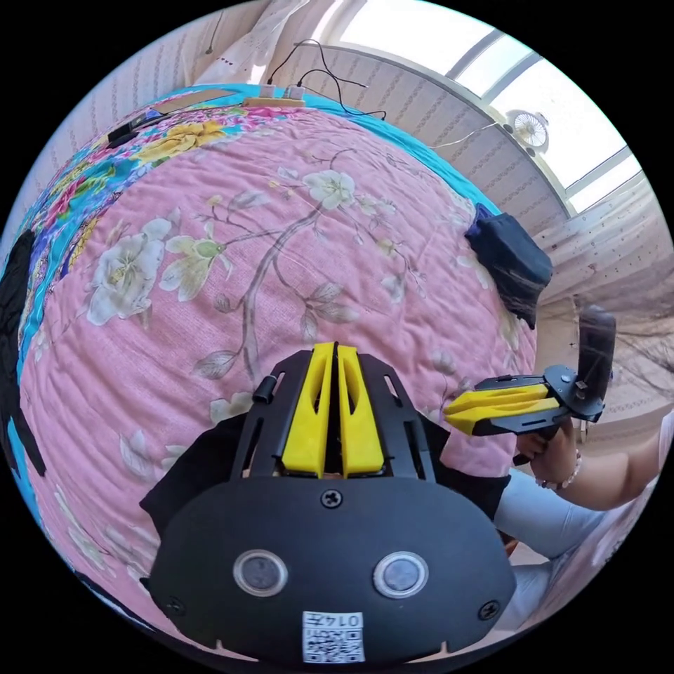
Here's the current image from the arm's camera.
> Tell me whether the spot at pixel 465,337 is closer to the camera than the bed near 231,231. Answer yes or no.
No.
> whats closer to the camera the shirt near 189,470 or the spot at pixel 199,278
The shirt near 189,470.
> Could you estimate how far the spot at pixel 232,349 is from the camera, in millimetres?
152 millimetres.
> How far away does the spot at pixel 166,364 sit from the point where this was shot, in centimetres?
12.9 centimetres.
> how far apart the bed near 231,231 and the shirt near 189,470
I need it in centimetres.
22.6 centimetres.
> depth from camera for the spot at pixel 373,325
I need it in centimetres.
20.6 centimetres.
